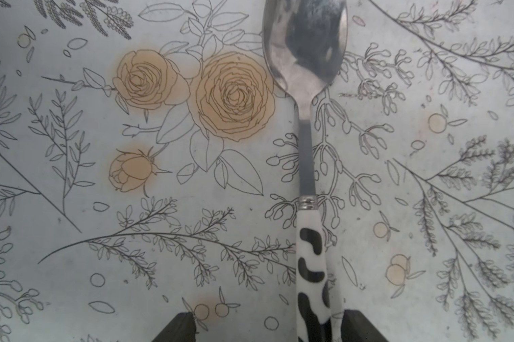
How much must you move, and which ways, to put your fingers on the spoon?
right: 1.9 cm / up: 10.9 cm / forward: 6.8 cm
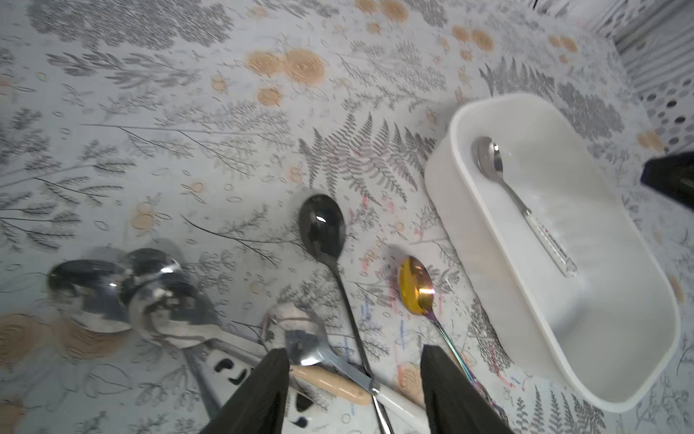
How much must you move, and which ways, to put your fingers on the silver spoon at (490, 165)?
right: 15.5 cm / up: 1.4 cm / forward: 20.7 cm
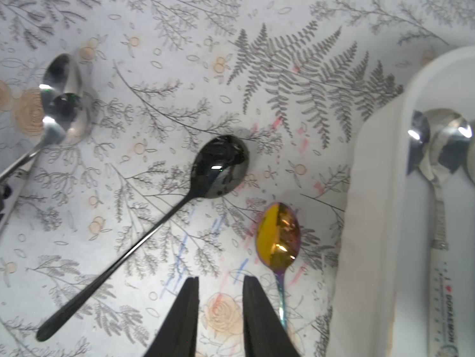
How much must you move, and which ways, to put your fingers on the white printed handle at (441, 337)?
right: 15.7 cm / down: 8.3 cm / forward: 2.5 cm
